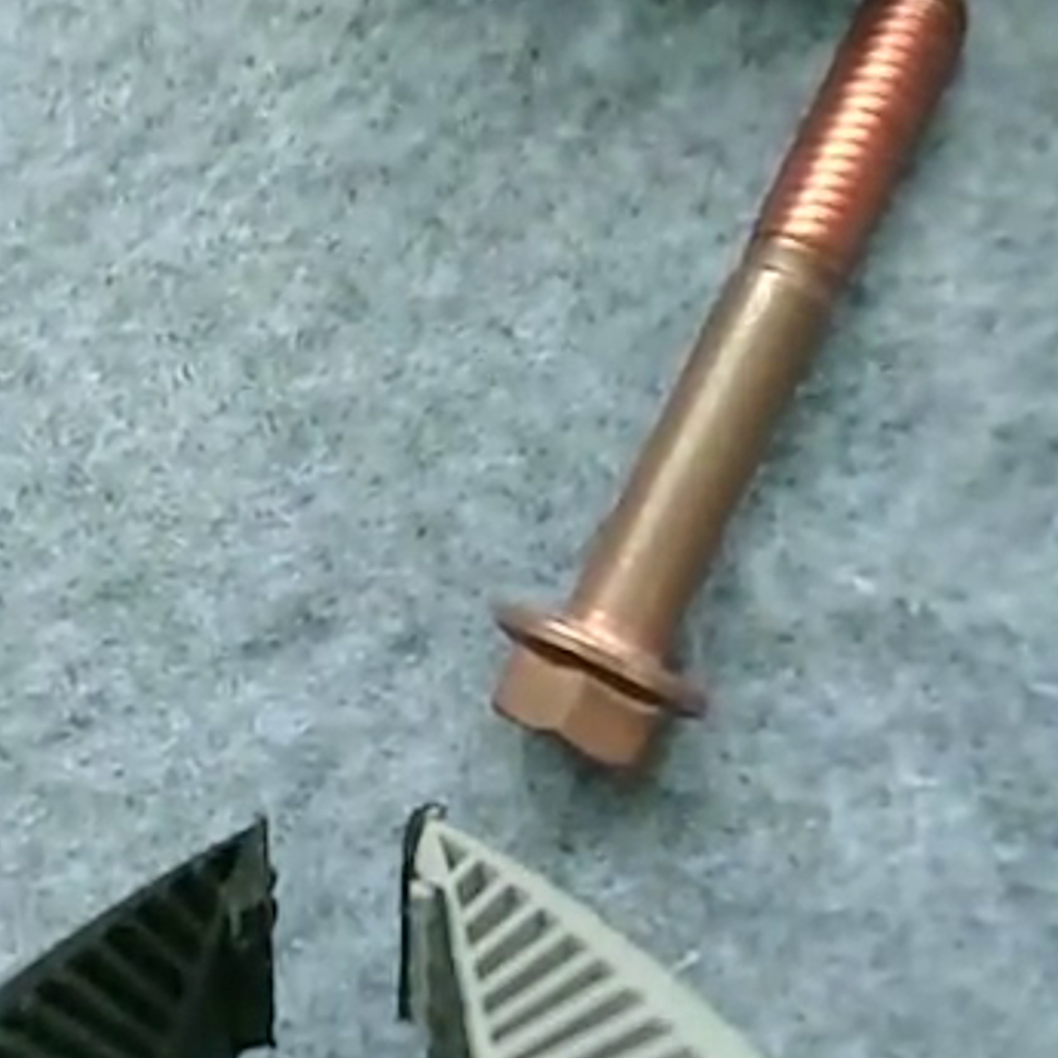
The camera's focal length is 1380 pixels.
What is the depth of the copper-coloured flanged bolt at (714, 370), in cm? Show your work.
True size: about 7.2 cm
Endpoints: (567, 740), (862, 2)
Size in the image = sqrt((862 - 567)^2 + (740 - 2)^2) = 795 px
Distance from the camera = focal length * true size / size in the image = 1380 * 7.2 / 795 = 12.5 cm
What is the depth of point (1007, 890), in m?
0.122
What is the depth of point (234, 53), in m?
0.144
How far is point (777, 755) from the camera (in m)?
0.128
